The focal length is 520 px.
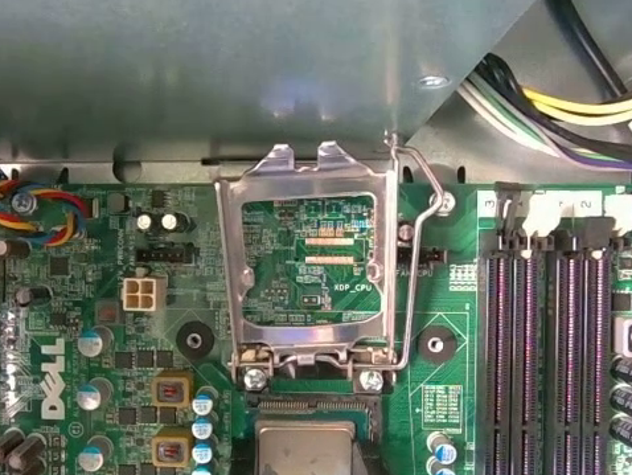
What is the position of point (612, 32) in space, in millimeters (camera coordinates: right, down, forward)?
(96, -66, 179)

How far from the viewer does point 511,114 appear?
0.15 m

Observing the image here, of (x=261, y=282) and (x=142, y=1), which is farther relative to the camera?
(x=261, y=282)

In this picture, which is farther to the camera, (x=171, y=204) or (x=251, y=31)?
(x=171, y=204)

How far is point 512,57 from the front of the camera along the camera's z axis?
0.586 ft

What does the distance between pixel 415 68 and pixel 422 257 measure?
0.250 ft

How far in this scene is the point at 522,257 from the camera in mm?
160

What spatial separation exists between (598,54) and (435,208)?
0.08 meters

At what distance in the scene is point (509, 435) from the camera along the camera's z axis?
0.521 ft

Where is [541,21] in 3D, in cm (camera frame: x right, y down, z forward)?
(7.3, -7.0, 17.9)

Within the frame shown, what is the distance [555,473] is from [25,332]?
0.560 ft

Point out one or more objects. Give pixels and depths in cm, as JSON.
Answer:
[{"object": "black socket", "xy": [307, 405], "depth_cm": 15.9}, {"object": "green motherboard", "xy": [117, 348], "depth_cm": 16.2}, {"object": "cpu", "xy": [303, 473], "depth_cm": 15.4}]

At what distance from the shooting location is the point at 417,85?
0.10 metres

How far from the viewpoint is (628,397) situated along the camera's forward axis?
15.8 centimetres

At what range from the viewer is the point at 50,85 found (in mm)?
95

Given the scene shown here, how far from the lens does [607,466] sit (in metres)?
0.16

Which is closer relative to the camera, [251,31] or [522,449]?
[251,31]

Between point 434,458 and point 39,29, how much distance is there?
0.15 metres
